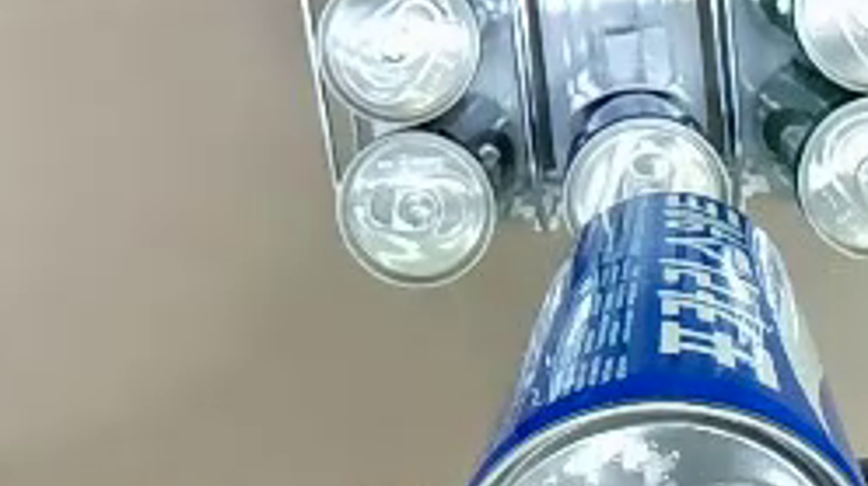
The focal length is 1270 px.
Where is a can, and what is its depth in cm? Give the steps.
Position in the image: (404, 40)
Endpoints: (320, 40), (481, 40)
Span in the image = 481 - 320 = 161 px
True span ≈ 5.2 cm
Distance from the camera = focal length * true span / span in the image = 1270 * 5.2 / 161 = 41.0 cm
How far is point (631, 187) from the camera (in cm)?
38.1
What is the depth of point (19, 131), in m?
0.53
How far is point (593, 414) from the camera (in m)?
0.13
